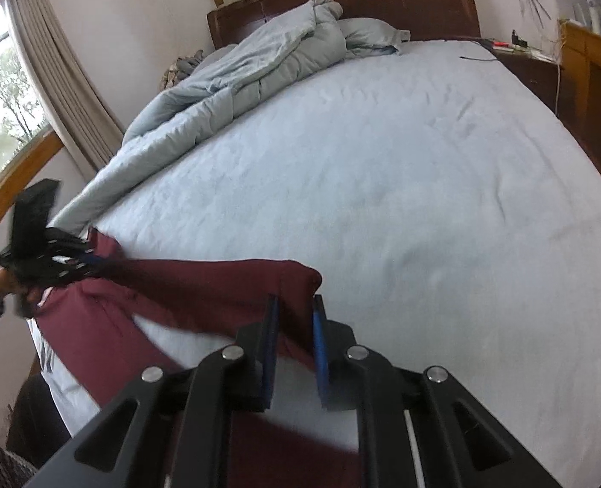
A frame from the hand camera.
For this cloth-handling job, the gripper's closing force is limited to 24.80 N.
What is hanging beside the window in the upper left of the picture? A beige curtain
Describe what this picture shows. Two black grippers, one in the foreground and one at the left edge, are handling a dark red cloth on a bed in a bedroom.
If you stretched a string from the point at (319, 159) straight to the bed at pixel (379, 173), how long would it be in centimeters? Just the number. 14.0
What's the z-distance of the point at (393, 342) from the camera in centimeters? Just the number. 22.3
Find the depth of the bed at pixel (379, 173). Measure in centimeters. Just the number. 39.2
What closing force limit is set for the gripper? The gripper's closing force is limited to 24.80 N.
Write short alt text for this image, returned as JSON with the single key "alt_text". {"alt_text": "Black grippers holding a maroon cloth over a bed with pale sheets"}
